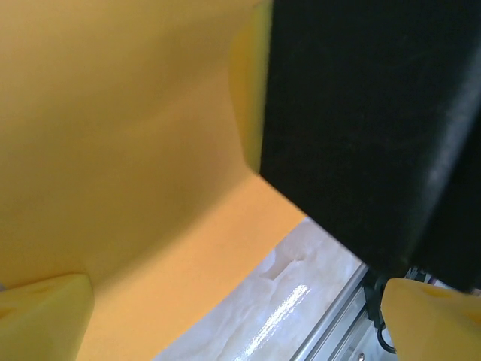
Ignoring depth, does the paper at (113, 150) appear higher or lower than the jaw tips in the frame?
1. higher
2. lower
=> 1. higher
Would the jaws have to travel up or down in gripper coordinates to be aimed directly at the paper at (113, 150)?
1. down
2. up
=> 2. up
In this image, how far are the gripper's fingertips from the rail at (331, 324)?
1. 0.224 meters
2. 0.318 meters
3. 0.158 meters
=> 3. 0.158 meters
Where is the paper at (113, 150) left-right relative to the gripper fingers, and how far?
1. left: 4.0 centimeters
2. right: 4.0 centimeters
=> 1. left: 4.0 centimeters
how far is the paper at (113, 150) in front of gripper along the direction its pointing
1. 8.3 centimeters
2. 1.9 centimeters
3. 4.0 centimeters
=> 2. 1.9 centimeters
